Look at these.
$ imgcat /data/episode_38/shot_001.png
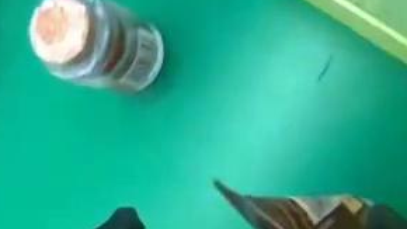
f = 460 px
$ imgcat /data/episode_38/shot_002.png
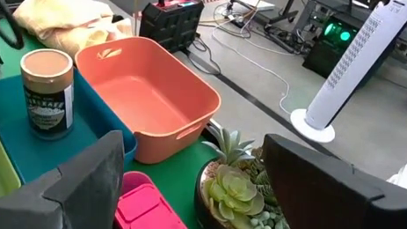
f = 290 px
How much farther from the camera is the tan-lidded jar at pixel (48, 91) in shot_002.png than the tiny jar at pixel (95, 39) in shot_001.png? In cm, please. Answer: 12.5 cm
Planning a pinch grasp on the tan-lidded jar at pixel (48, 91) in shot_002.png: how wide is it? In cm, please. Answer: approx. 5.4 cm
